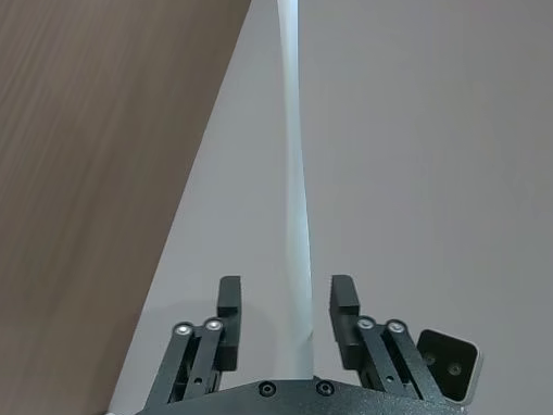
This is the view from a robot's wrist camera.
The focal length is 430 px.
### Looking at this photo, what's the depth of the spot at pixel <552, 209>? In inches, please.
21.0

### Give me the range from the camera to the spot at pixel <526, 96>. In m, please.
0.559

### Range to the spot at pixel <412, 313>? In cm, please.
57.8

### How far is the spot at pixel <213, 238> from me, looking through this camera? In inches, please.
28.1

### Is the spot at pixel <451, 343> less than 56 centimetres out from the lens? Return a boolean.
true

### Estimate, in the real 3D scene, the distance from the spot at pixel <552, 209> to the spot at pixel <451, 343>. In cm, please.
34.1

